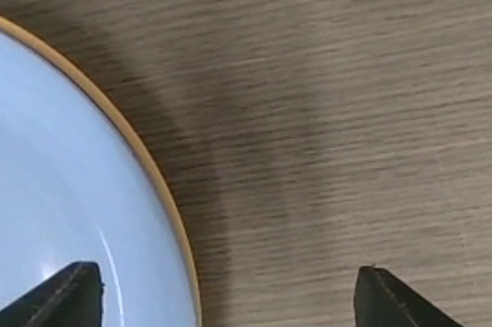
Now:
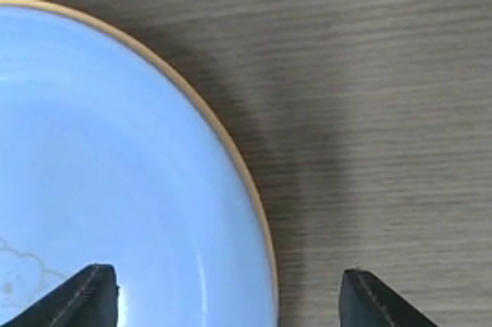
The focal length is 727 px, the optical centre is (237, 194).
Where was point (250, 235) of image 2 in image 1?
[161, 229]
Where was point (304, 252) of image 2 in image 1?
[226, 236]
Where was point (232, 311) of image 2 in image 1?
[152, 311]
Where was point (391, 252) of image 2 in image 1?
[319, 227]
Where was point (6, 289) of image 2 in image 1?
out of view
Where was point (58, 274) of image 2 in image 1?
out of view
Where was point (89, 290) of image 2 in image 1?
on the gripper
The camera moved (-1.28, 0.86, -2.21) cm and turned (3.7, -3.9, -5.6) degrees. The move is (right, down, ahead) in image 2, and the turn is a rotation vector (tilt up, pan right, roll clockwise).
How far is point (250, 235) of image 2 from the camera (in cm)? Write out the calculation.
In image 1: (161, 229)
Lens distortion: small
Corrected for the turn = (161, 229) rotated by (-3.7, 3.9, 5.6) degrees = (205, 271)
Shift in x = 205 − 250 = -45 px
Pixels from centre = 205 − 237 = -32 px
Depth = (focal length × move right − pixels from centre × move ahead) / shift = (727 × (-1.28) − (-32) × (-2.21)) / (-45) = (-930.56 − 70.72) / (-45) = -1001.28 / (-45) = 22.3 cm
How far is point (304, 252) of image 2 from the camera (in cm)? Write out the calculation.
In image 1: (226, 236)
Lens distortion: small
Corrected for the turn = (226, 236) rotated by (-3.7, 3.9, 5.6) degrees = (269, 285)
Shift in x = 269 − 304 = -35 px
Pixels from centre = 269 − 237 = 32 px
Depth = (focal length × move right − pixels from centre × move ahead) / shift = (727 × (-1.28) − 32 × (-2.21)) / (-35) = (-930.56 − (-70.72)) / (-35) = -859.84 / (-35) = 24.6 cm
